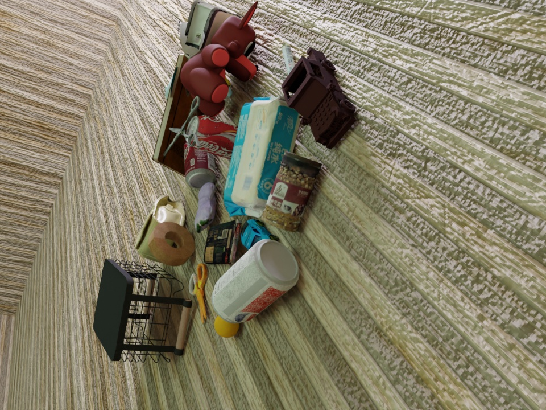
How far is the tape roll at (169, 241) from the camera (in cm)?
107.1
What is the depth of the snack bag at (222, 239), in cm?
93.0
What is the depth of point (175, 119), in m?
1.134
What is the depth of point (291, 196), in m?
0.724
